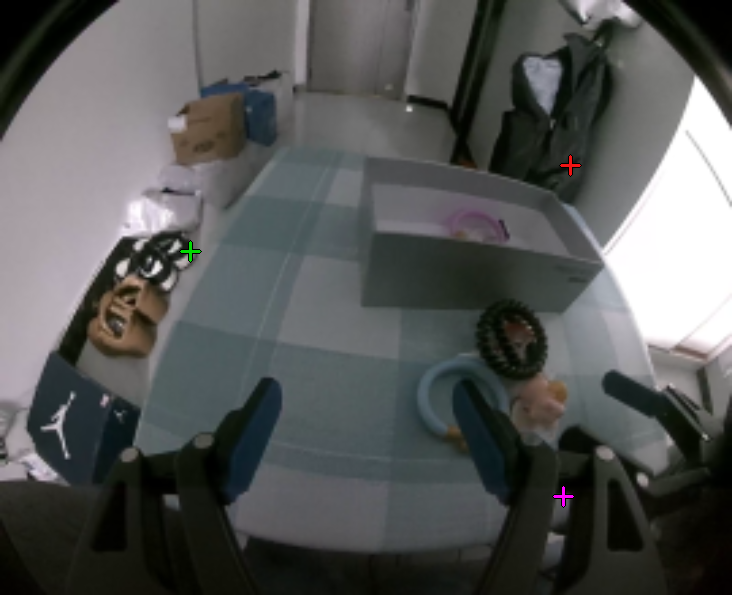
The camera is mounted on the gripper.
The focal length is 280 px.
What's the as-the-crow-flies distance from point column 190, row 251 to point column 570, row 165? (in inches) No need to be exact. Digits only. 38
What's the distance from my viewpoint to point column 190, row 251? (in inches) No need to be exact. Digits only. 27
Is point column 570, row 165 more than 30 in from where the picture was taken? No
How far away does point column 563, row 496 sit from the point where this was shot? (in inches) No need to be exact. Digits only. 5
